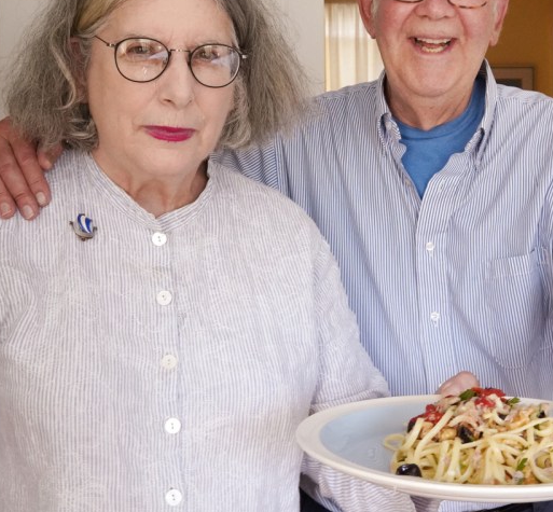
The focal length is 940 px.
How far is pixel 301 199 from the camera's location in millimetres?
1993

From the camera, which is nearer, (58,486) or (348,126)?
(58,486)

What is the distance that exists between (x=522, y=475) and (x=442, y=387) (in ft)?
0.80

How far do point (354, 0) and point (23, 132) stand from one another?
637cm

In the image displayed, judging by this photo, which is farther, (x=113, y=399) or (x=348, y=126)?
(x=348, y=126)

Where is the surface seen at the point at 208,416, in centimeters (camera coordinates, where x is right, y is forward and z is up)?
(-10, 133, -23)

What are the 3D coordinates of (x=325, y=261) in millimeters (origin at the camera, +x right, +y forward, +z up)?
(80, 1547, -9)

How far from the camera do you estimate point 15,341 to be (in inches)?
50.3

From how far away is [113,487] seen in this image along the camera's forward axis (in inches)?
50.6

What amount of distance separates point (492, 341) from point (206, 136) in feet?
2.58

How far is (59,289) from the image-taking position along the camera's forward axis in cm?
132

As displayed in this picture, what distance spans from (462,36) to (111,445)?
1096 mm

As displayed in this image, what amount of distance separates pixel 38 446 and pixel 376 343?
792 millimetres

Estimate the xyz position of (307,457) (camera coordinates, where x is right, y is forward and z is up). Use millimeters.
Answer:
(54, 1622, -345)

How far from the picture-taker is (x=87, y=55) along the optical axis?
4.57ft

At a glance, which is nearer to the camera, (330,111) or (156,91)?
(156,91)

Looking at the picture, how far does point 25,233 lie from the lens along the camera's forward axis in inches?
52.8

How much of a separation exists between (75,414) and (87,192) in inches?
13.1

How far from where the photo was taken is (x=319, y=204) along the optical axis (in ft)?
6.46

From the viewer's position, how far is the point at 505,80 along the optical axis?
24.9 ft

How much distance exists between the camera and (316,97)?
2.07 m
